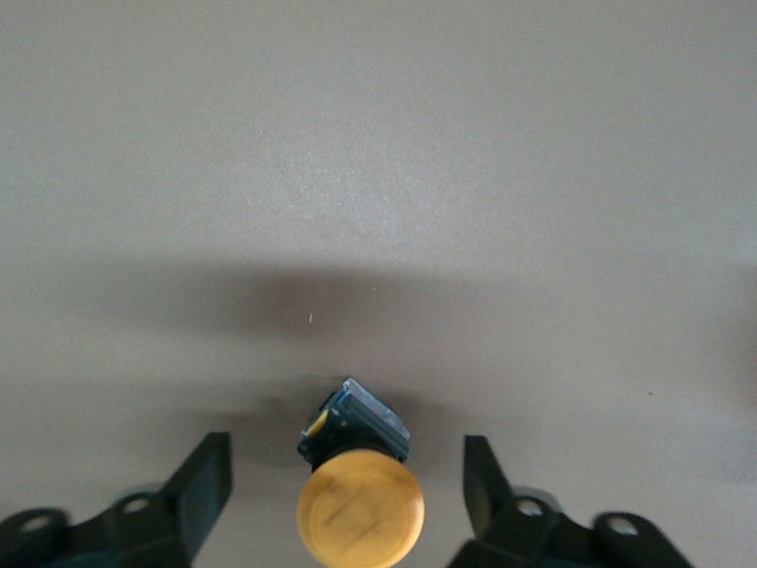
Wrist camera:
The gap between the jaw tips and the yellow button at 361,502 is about 0.031m.
